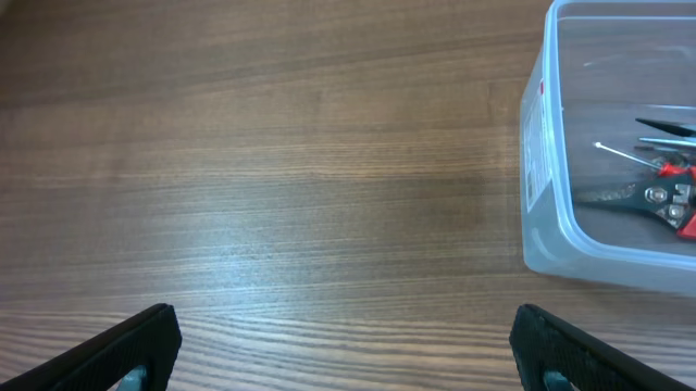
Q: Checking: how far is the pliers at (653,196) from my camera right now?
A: 10.7 in
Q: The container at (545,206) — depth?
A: 8.4 in
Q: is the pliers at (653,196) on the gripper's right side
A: yes
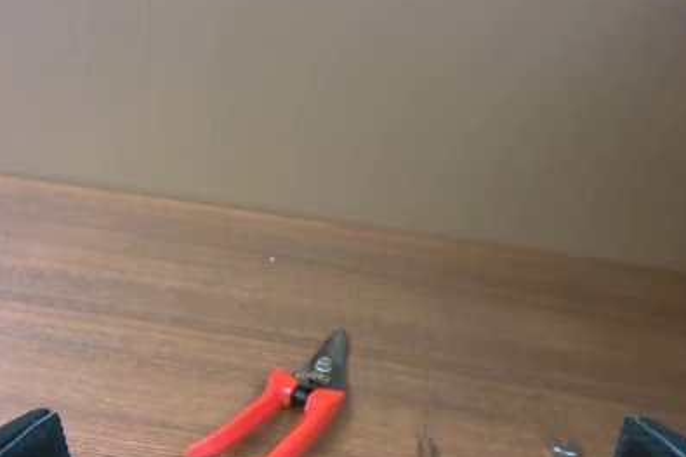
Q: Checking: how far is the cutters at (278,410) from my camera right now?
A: 14.3 in
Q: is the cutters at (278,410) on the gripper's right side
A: no
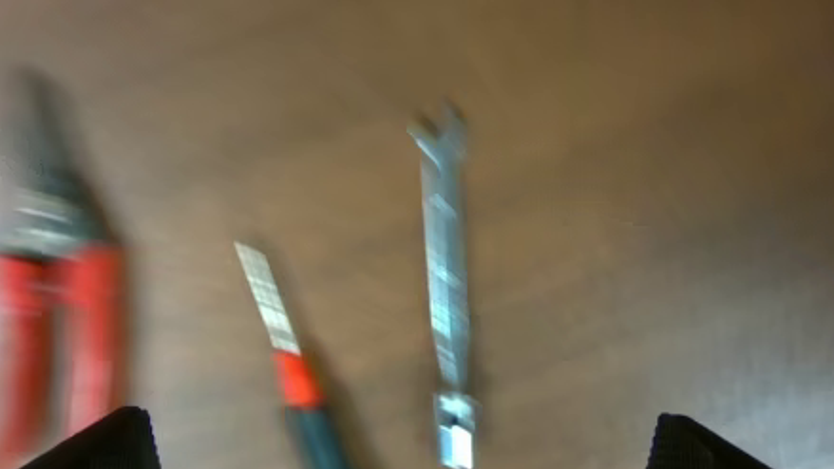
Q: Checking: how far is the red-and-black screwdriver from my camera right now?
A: 10.0 in
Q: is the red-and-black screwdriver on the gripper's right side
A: no
